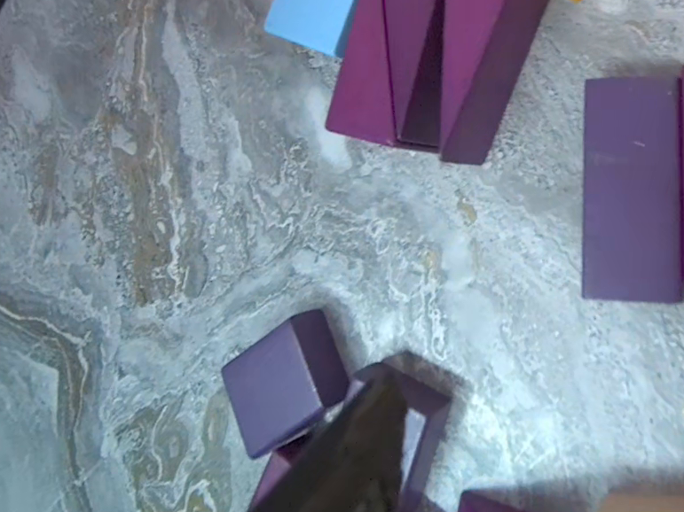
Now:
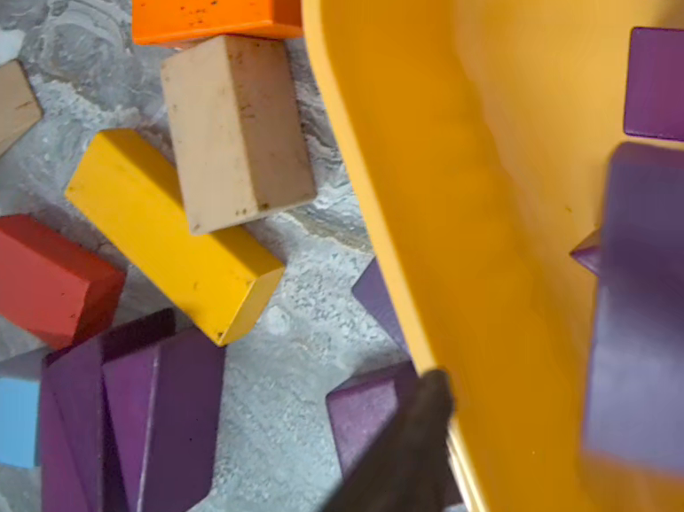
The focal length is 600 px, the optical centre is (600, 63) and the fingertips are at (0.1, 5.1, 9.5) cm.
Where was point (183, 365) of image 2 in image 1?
out of view
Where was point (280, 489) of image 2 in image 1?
[570, 179]
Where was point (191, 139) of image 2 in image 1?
out of view
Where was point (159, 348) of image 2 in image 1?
out of view
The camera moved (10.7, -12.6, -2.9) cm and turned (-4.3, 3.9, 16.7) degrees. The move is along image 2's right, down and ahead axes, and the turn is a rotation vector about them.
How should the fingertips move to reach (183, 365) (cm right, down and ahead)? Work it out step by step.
Same point in image 1: out of view, so can't triangulate
Depth ≈ 21.5 cm
Right of the camera ≈ -15.0 cm
Down from the camera ≈ 10.2 cm
From the fingertips = (right, down, depth) - fingertips = (-15.0, 10.2, 21.5) - (0.1, 5.1, 9.5) = (-15.1, 5.1, 12.0) cm
Would closing now pinch that exact spot? no
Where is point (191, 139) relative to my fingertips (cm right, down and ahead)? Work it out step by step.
Same point in image 1: out of view, so can't triangulate
Depth ≈ 20.7 cm
Right of the camera ≈ -14.2 cm
Down from the camera ≈ 2.5 cm
From the fingertips = (right, down, depth) - fingertips = (-14.2, 2.5, 20.7) - (0.1, 5.1, 9.5) = (-14.3, -2.6, 11.2) cm
Would closing now pinch that exact spot? no
